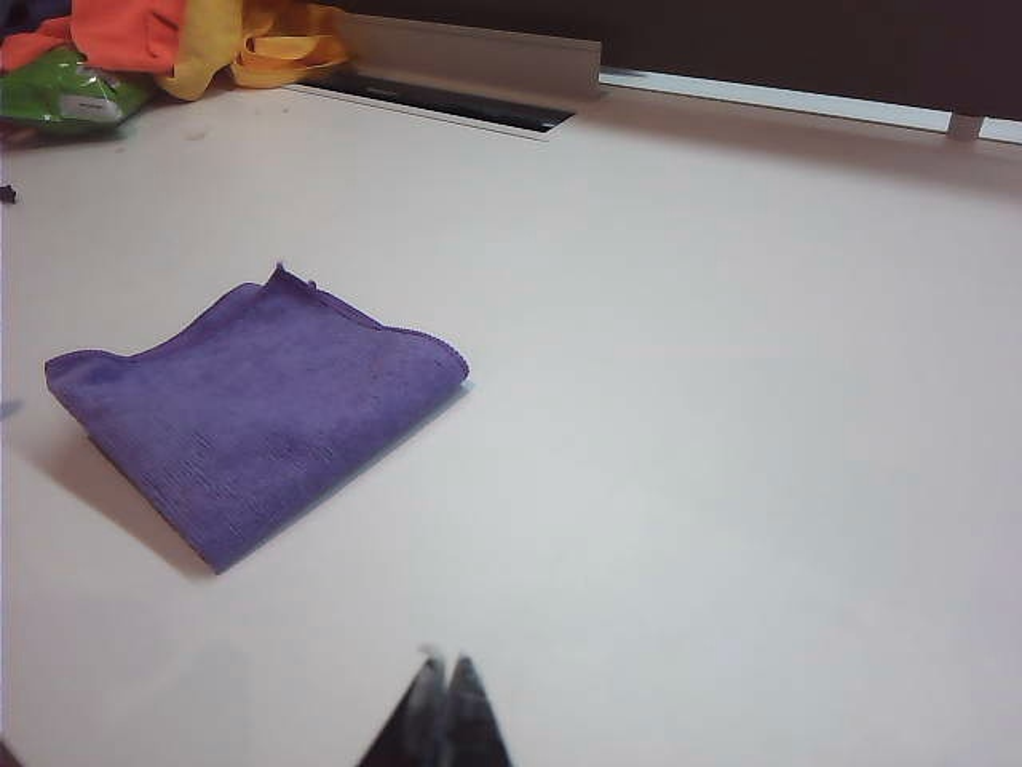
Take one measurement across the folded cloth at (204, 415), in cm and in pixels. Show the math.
Real span ≈ 15.5 cm
Edges: (124, 475), (351, 307)
Span in the image = √((351 - 124)² + (475 - 307)²) = 282 px
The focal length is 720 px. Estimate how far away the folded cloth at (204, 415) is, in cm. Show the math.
Depth = focal length · real span / span in the image = 720 · 15.5 / 282 = 39.6 cm
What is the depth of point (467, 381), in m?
0.396
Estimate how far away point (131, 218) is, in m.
0.586
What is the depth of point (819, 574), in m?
0.286
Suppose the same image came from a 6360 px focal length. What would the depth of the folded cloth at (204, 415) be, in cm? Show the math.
Depth = focal length · real span / span in the image = 6360 · 15.5 / 282 = 349.6 cm
